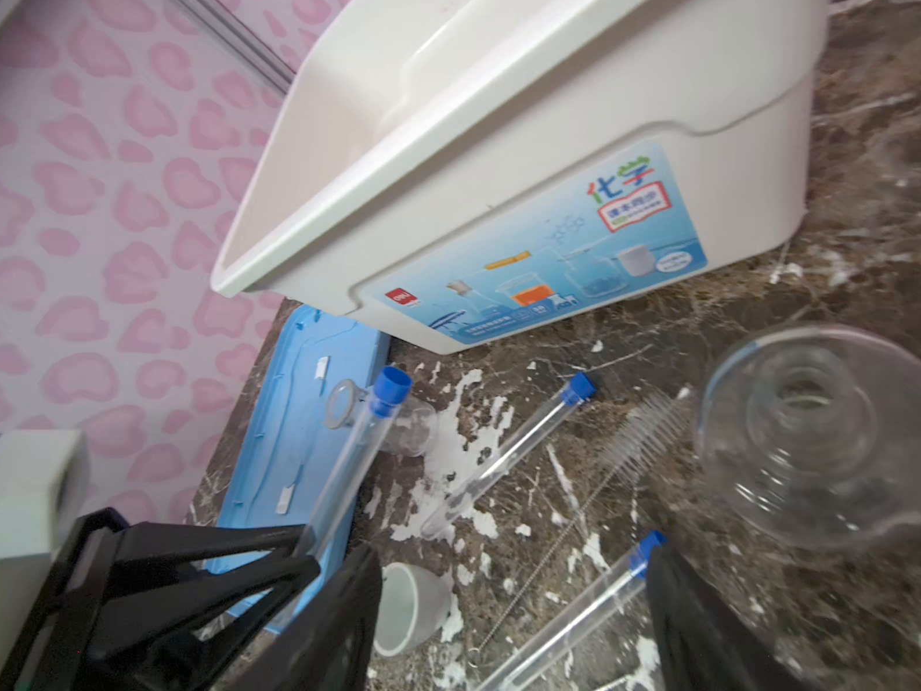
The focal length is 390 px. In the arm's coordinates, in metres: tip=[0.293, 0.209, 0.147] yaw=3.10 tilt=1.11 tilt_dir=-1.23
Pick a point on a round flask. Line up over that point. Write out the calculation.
Round flask: at (824, 440)
Spot straight below the gripper: (676, 572)
Error right in the image ≈ 0.072 m
Error up in the image ≈ 0.033 m
Image right, in the arm's axes = (cos(yaw), sin(yaw)) = (cos(3.10), sin(3.10)) = (-0.999, 0.042)
Image up, in the arm's axes = (-sin(yaw), cos(yaw)) = (-0.042, -0.999)
Move = error right × image right + error up × image up = 0.072 × (-0.999, 0.042) + 0.033 × (-0.042, -0.999) = (-0.073, -0.030) m
Target = tip + move = (0.293, 0.209) + (-0.073, -0.030) = (0.220, 0.179) m
Length of the move = √((-0.073)² + (-0.030)²) = 0.079 m
Lined up before the move (within 0.02 m)? 0.079 ≥ 0.02, so no
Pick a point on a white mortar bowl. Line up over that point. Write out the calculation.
White mortar bowl: at (408, 603)
Spot straight below the gripper: (676, 572)
Error right in the image ≈ -0.163 m
Error up in the image ≈ -0.014 m
Image right, in the arm's axes = (cos(yaw), sin(yaw)) = (cos(3.10), sin(3.10)) = (-0.999, 0.042)
Image up, in the arm's axes = (-sin(yaw), cos(yaw)) = (-0.042, -0.999)
Move = error right × image right + error up × image up = -0.163 × (-0.999, 0.042) + (-0.014) × (-0.042, -0.999) = (0.163, 0.007) m
Target = tip + move = (0.293, 0.209) + (0.163, 0.007) = (0.456, 0.216) m
Length of the move = √(0.163² + 0.007²) = 0.163 m
Lined up before the move (within 0.02 m)? 0.163 ≥ 0.02, so no
